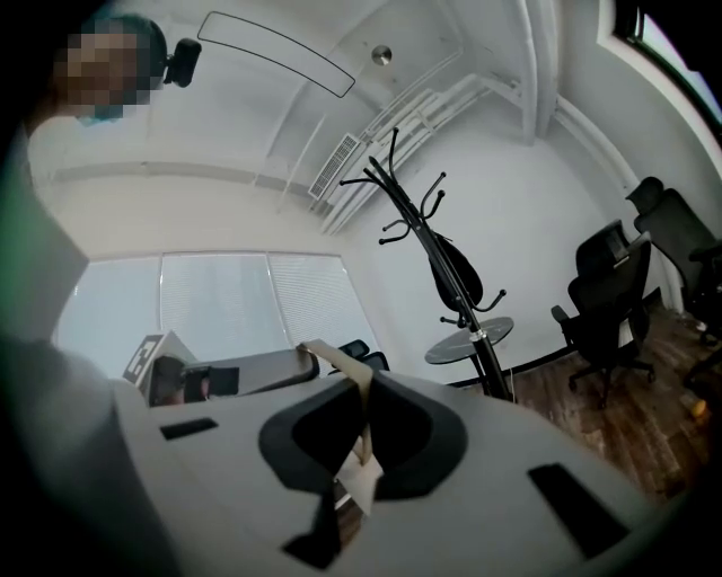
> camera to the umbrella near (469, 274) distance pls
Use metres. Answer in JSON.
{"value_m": 0.48}
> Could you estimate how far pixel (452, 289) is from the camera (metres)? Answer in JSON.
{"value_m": 0.45}
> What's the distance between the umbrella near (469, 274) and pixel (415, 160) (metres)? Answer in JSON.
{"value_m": 2.21}
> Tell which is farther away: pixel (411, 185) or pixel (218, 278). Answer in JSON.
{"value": "pixel (411, 185)"}
